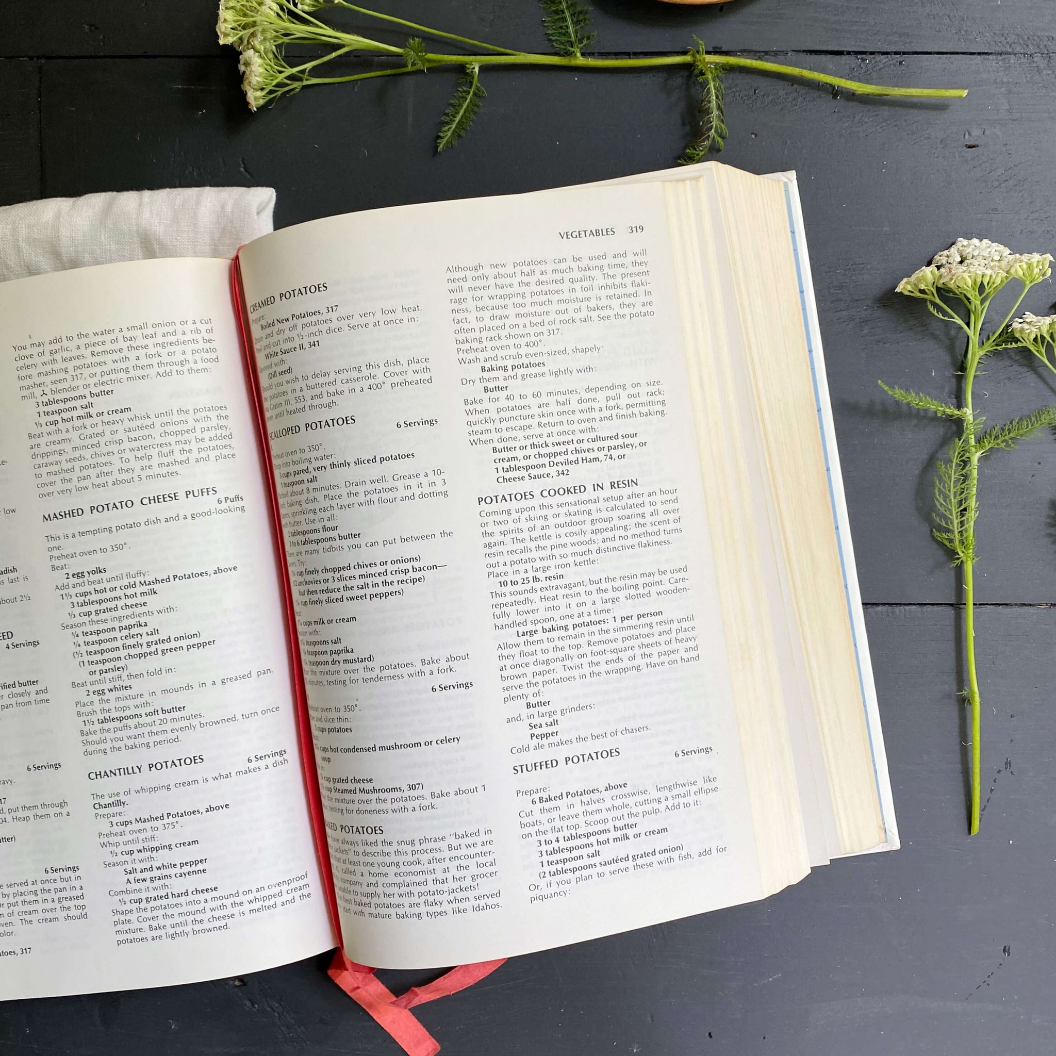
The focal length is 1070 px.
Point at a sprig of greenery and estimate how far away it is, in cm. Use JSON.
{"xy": [707, 109], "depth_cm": 36.4}
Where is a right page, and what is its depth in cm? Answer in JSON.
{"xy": [526, 575], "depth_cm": 32.7}
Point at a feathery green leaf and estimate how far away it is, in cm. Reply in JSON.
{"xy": [956, 504], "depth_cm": 36.8}
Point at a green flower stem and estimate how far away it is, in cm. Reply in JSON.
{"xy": [672, 62], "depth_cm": 36.5}
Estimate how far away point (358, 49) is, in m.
0.363
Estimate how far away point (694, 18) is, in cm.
36.8
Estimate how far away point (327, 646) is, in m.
0.327
